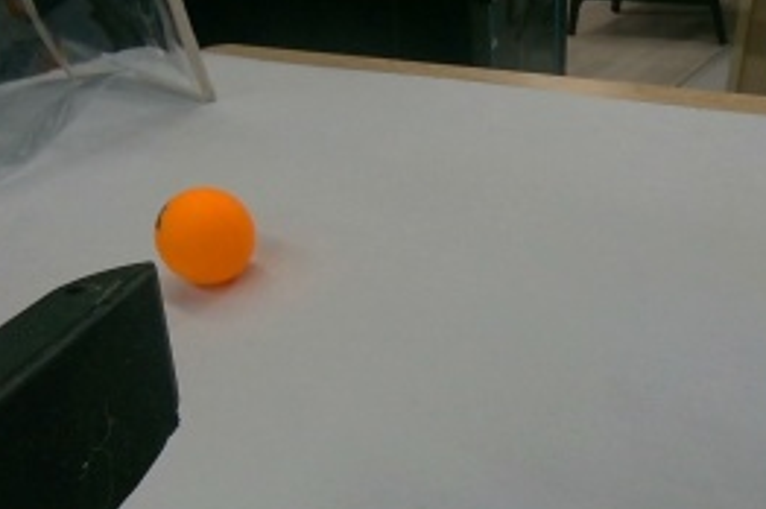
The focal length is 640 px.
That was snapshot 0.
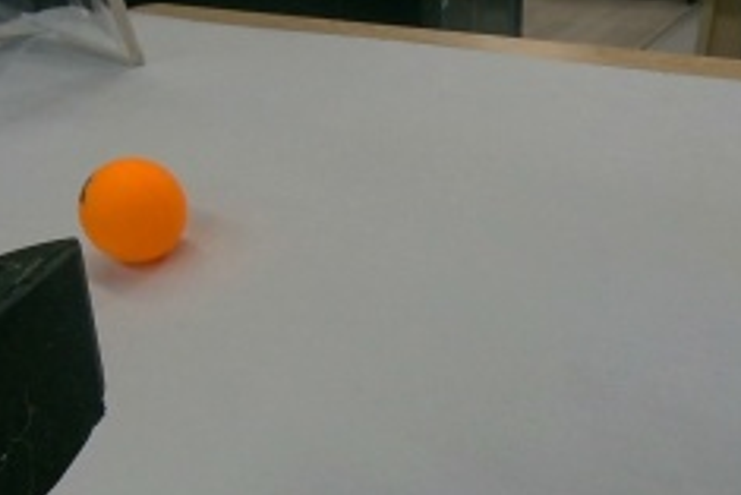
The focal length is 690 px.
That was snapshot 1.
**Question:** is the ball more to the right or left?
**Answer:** left

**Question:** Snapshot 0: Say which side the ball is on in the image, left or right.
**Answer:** left

